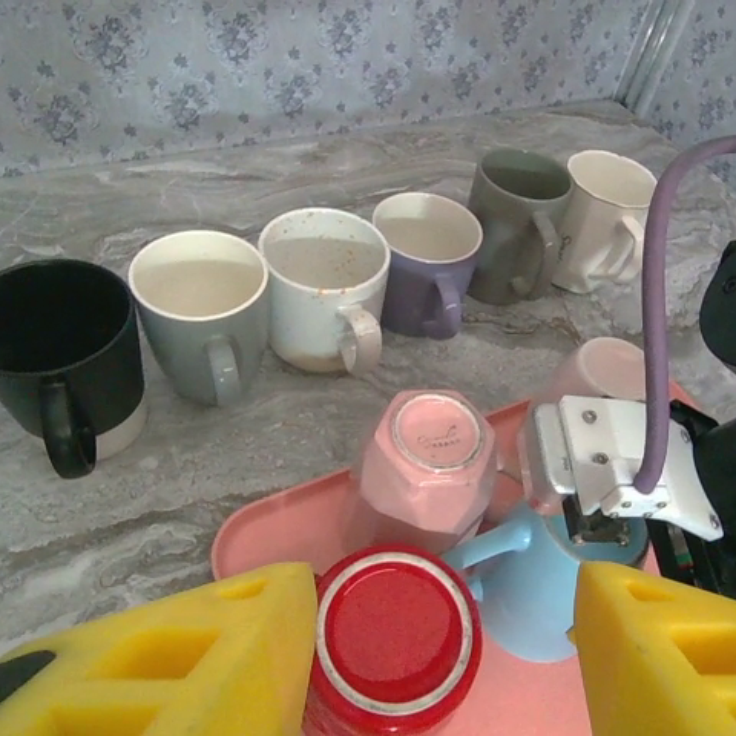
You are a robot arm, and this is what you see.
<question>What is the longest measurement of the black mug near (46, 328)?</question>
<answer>12.1 centimetres</answer>
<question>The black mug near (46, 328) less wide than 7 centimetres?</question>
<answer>no</answer>
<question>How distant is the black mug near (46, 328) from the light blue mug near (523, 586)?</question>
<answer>31.6 centimetres</answer>
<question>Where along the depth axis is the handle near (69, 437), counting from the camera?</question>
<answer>30.2 centimetres</answer>
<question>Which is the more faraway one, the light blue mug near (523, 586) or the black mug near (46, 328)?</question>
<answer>the black mug</answer>
